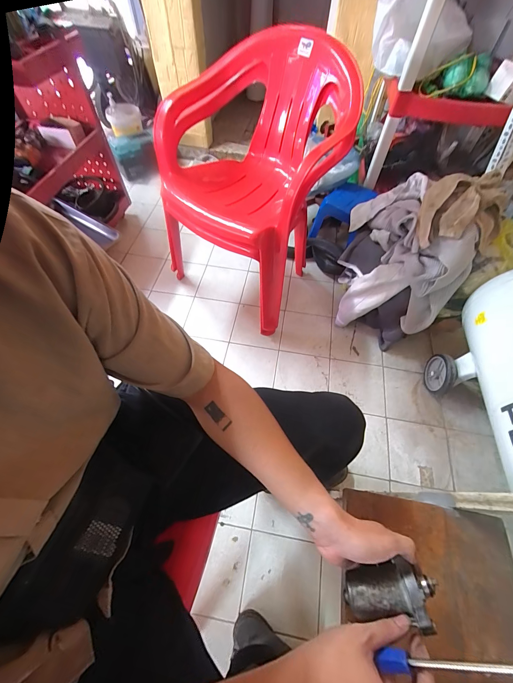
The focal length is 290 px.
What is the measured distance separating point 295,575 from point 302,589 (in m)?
0.032

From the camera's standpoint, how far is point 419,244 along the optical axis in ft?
2.876

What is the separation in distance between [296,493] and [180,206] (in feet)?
2.724

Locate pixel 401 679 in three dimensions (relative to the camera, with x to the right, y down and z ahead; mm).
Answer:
(149, 347, 293)

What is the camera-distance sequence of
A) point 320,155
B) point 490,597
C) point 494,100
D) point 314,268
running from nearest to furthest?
point 490,597
point 320,155
point 494,100
point 314,268

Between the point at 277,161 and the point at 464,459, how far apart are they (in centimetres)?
111.2

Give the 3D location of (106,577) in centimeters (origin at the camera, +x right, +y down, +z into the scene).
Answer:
(-17.7, 27.8, 33.7)

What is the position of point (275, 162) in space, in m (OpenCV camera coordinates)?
(0.059, -0.574, 0.919)

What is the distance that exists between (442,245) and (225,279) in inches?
31.62

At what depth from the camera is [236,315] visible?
1.178m

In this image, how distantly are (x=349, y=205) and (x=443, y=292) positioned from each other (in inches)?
21.87

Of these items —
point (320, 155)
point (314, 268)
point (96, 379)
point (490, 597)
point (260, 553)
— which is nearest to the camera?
point (96, 379)

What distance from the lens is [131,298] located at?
29.2 centimetres

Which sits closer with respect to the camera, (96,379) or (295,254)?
(96,379)

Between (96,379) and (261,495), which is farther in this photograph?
(261,495)

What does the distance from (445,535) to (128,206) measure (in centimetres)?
164.1

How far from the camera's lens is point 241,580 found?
29.51 inches

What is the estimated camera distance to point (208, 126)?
4.805 feet

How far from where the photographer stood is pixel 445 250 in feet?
2.756

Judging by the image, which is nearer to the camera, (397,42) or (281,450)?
(281,450)

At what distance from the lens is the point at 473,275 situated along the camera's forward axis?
900 millimetres

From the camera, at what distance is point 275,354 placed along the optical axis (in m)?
1.105

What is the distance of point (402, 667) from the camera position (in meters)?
0.292
